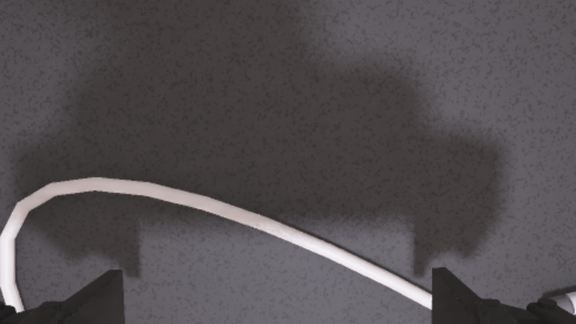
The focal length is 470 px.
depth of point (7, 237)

Approx. 18.9cm

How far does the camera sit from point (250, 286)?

Approx. 19.3cm

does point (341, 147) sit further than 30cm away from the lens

No

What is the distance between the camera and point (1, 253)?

Approx. 19.0cm

